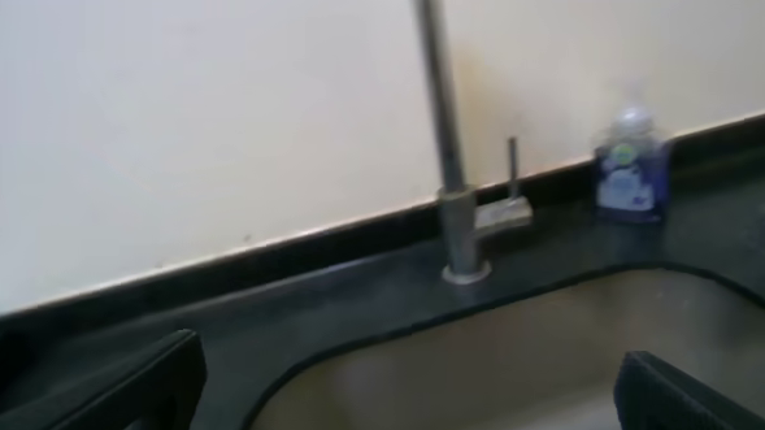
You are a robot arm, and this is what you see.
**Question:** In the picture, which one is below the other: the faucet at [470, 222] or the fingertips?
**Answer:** The fingertips.

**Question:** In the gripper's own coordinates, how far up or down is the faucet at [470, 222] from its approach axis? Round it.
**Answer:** 0.12 m down.

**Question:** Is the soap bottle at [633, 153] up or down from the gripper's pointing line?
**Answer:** Down.

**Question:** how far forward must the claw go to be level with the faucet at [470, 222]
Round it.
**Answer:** 0.29 m.

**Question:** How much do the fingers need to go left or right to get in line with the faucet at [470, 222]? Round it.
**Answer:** 0.05 m right.

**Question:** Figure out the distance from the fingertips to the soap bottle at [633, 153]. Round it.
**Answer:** 0.43 m.

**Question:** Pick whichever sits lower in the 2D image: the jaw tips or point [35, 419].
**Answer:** Point [35, 419].

